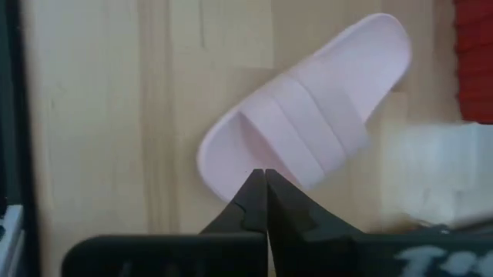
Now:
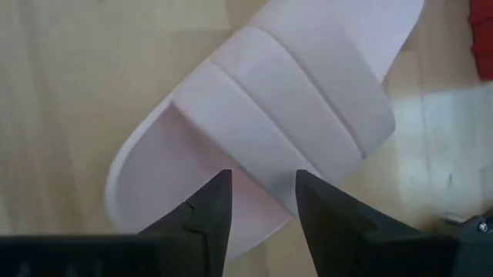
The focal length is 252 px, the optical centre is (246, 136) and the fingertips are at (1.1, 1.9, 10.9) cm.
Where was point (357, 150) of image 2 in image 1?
[343, 152]
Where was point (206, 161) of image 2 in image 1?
[255, 151]
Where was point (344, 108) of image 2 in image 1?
[338, 127]
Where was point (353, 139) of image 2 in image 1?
[341, 146]
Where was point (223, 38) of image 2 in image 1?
[269, 74]
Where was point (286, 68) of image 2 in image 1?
[307, 100]
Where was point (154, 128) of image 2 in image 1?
[228, 125]
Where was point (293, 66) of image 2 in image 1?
[309, 100]
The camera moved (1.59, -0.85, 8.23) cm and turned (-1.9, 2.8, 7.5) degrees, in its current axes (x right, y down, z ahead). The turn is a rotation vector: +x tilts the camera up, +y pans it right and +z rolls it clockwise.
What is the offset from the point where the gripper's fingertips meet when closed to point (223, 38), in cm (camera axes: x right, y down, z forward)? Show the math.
Same point in image 1: (269, 74)
Lens distortion: small
Corrected for the turn = (269, 74) rotated by (1.9, -2.8, -7.5) degrees = (248, 64)
Disparity in y = 64 - 38 = 26 px
Pixels from centre = 64 - 136 = -72 px
Depth = (focal length * move down - pixels from centre * move ahead) / disparity = (252 * (-0.85) - (-72) * 8.23) / 26 = (-214.2 - (-592.56)) / 26 = 378.36 / 26 = 14.6 cm
Right of the camera = (x - centre x) * depth / focal length = (223 - 246) * 14.6 / 252 = -1.3 cm
Down from the camera = (y - centre y) * depth / focal length = (38 - 136) * 14.6 / 252 = -5.7 cm
From the fingertips = (right, down, depth) - fingertips = (-1.3, -5.7, 14.6) - (1.1, 1.9, 10.9) = (-2.4, -7.6, 3.7) cm
Between the fingers? no
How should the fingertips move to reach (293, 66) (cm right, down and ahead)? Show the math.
Same point in image 1: (309, 100)
Lens distortion: small, but there's too little parallax to triangulate reliably
Estimated depth ~ 11.0 cm
Right of the camera = (x - centre x) * depth / focal length = (293 - 246) * 11.0 / 252 = 2.1 cm
Down from the camera = (y - centre y) * depth / focal length = (66 - 136) * 11.0 / 252 = -3.1 cm
From the fingertips = (right, down, depth) - fingertips = (2.1, -3.1, 11.0) - (1.1, 1.9, 10.9) = (1.0, -5.0, 0.1) cm
Between the fingers? no
